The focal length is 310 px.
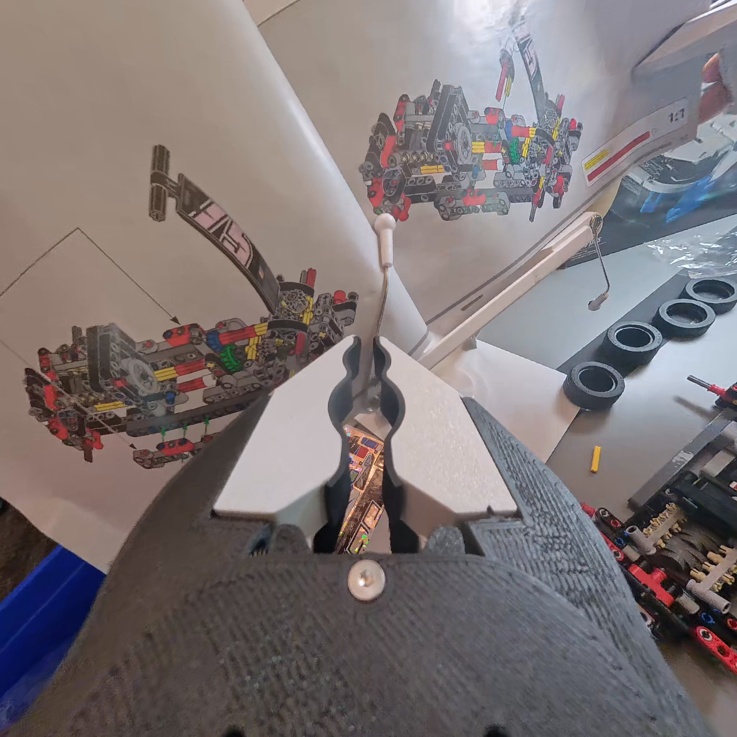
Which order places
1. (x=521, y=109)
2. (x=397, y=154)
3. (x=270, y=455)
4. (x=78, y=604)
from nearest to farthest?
(x=270, y=455) → (x=397, y=154) → (x=521, y=109) → (x=78, y=604)

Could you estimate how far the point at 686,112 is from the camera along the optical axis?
214 millimetres

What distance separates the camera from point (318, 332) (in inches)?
5.71

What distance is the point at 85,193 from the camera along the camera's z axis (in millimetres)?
104

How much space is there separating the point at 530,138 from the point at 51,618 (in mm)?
489

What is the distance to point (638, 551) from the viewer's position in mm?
203

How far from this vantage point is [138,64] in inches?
3.85

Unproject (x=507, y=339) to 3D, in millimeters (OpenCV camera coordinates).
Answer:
(166, -35, 369)

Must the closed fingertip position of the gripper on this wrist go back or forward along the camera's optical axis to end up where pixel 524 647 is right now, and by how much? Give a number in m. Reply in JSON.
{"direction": "back", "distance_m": 0.109}

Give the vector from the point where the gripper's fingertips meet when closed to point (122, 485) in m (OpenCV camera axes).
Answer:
(-0.123, 0.073, 0.002)

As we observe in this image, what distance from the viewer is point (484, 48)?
14.8cm

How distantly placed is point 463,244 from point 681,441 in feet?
0.85

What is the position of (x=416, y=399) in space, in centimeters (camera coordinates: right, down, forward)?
(1.5, 1.0, 9.5)

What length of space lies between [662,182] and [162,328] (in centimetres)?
49.6

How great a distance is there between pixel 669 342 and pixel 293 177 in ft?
1.26

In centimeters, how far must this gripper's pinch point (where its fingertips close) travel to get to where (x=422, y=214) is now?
6.9

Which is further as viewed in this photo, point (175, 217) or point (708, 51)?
point (708, 51)

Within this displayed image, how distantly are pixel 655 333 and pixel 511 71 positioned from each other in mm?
272

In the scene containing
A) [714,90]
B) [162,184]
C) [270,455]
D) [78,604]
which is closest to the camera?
[270,455]

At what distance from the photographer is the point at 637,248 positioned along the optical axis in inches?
15.56

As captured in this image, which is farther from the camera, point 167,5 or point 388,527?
point 388,527

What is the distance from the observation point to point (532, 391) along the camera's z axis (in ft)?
1.04

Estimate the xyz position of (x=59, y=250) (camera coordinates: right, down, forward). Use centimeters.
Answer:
(-10.8, -4.1, 10.8)

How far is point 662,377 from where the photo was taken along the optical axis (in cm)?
29.1

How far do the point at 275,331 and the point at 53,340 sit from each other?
0.08 m

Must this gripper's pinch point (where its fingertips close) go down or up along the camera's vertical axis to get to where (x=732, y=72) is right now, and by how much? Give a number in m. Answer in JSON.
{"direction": "up", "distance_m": 0.157}

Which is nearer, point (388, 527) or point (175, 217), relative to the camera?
point (175, 217)
